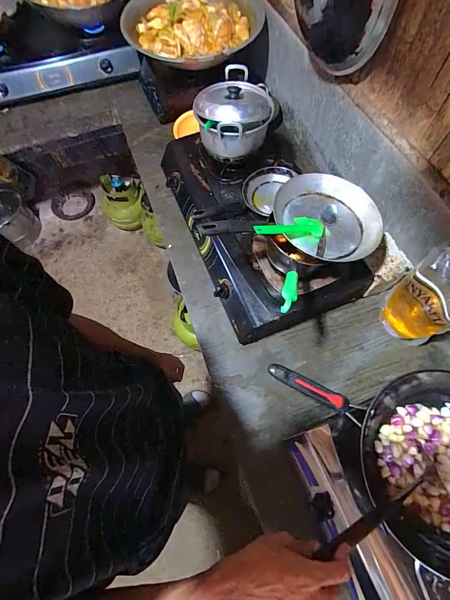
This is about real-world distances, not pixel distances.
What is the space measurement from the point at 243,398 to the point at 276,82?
102.9 cm

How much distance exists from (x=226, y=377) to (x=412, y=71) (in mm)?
776

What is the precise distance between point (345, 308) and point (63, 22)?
1.251m

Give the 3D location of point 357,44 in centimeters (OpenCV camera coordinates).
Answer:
(27.6, -53.3, 63.6)

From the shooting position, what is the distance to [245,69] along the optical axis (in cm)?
79.1

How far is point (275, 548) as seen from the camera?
0.371 meters

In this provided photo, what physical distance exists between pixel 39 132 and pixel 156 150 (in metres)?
0.425

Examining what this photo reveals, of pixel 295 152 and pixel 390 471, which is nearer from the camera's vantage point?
pixel 390 471

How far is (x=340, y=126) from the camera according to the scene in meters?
0.868

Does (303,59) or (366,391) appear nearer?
(366,391)

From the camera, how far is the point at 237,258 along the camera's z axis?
0.808 m

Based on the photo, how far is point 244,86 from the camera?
79.1 centimetres

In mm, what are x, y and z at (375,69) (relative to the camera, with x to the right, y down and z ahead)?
(330, -506, 669)

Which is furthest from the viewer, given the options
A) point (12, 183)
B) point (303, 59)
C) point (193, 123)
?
point (12, 183)

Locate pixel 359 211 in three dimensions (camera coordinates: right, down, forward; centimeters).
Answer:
(32.5, -21.5, 73.7)

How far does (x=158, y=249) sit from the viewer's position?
1.628 m

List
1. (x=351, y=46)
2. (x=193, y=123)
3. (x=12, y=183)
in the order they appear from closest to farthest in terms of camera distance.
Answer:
(x=351, y=46) < (x=193, y=123) < (x=12, y=183)

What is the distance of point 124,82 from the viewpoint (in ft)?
3.559

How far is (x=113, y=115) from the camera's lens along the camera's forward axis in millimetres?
1112

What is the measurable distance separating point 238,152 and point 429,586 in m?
0.978

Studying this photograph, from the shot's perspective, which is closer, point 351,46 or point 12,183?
point 351,46

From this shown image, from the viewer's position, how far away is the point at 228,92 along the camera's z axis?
763mm

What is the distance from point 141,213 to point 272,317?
1057 millimetres
